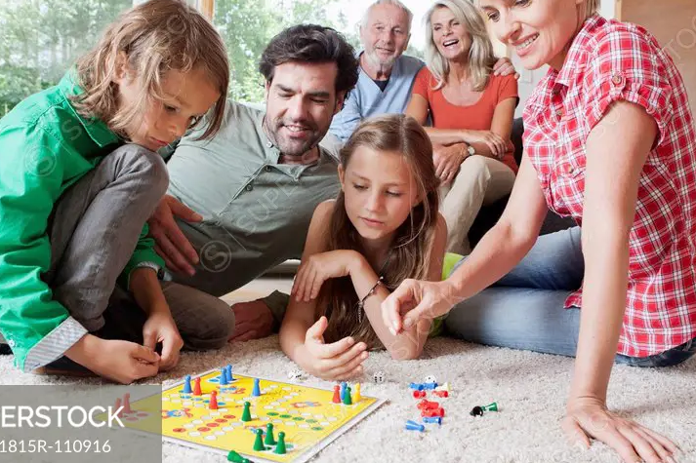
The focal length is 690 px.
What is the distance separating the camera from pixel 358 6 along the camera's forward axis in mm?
3570

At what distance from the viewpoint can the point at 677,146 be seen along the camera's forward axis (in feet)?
3.33

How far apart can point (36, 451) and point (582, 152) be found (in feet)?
2.79

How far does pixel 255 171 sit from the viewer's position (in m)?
1.65

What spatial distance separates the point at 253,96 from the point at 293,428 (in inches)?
106

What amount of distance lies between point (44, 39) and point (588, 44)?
8.49 ft

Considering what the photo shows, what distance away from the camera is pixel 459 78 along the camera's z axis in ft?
8.20

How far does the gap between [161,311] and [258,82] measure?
2296mm

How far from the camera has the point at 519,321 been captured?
1.40 meters

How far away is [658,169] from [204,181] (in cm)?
104

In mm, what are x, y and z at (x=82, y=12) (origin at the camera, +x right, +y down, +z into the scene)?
(-1139, -945, 2963)

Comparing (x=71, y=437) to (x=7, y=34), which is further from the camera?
(x=7, y=34)

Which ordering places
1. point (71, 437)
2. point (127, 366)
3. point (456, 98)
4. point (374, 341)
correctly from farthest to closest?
point (456, 98), point (374, 341), point (127, 366), point (71, 437)

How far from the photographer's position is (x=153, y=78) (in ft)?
3.49

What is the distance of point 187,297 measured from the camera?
4.28 ft

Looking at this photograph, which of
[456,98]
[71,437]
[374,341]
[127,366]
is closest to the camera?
[71,437]

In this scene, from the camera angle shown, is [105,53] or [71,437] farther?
[105,53]

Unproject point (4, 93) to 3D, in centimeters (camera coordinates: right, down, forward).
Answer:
(-142, -58, 288)

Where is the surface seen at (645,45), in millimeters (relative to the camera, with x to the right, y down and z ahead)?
(419, -262, 940)

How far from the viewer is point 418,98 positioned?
2.50 m

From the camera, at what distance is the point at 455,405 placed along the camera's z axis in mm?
1026

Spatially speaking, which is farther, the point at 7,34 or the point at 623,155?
the point at 7,34

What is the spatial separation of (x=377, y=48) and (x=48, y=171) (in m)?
1.81
